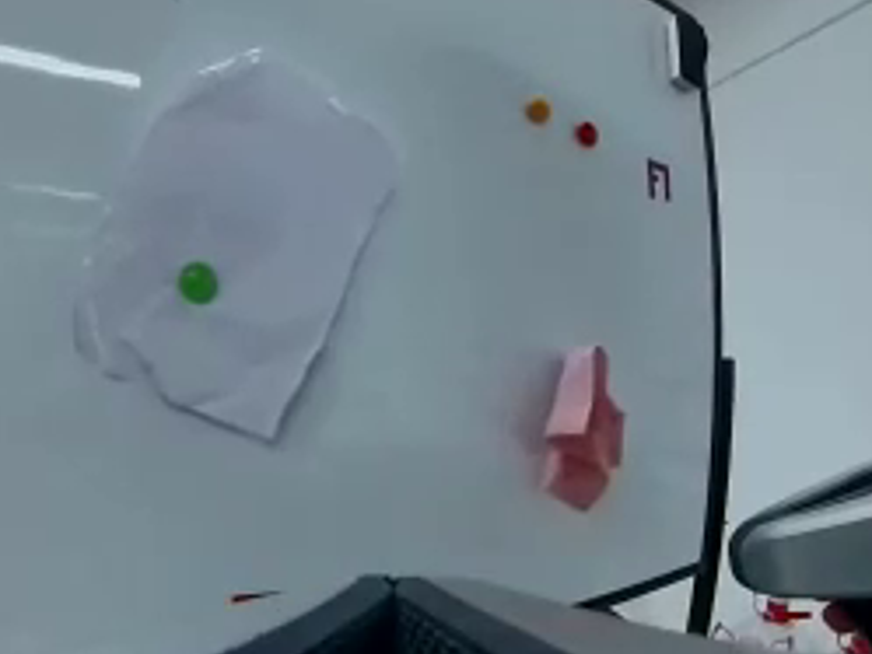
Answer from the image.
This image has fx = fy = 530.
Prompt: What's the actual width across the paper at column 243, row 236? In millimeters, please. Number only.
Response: 217

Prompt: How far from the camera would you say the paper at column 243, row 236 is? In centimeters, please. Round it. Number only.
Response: 44

